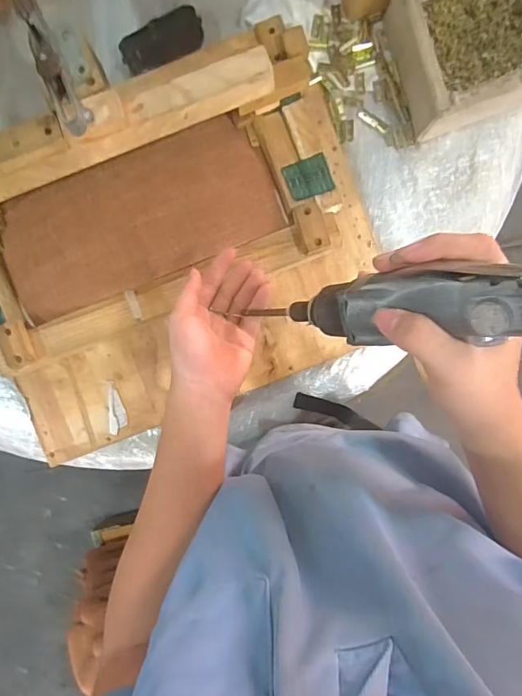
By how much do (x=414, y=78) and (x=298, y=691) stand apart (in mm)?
671

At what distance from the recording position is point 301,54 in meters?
0.587

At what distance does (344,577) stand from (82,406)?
19.52 inches

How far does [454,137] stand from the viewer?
26.36 inches

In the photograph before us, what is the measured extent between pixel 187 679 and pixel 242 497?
0.560 feet

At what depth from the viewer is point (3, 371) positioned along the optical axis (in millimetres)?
603

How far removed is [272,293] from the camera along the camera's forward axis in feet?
2.128

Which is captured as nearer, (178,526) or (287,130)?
(178,526)

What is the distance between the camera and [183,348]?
0.436 m

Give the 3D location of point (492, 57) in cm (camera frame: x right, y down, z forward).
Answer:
(29.1, -36.3, 63.5)

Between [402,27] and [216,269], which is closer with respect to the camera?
[216,269]

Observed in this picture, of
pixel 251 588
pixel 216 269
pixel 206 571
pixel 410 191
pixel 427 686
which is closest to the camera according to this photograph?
pixel 427 686

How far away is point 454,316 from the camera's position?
0.950 ft

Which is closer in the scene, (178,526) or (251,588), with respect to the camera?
(251,588)

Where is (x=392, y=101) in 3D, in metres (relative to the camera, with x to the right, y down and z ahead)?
(0.175, -0.328, 0.665)

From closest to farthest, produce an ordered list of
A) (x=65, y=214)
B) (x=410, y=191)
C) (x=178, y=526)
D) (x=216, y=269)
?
1. (x=178, y=526)
2. (x=216, y=269)
3. (x=65, y=214)
4. (x=410, y=191)

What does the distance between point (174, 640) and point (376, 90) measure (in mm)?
692

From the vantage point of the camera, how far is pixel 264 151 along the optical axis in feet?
2.014

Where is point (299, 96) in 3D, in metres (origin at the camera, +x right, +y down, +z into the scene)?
(0.046, -0.310, 0.612)

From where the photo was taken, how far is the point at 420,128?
25.52 inches

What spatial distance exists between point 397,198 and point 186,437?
455 mm

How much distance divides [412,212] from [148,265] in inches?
14.48

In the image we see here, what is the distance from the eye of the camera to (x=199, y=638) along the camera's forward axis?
0.229 m
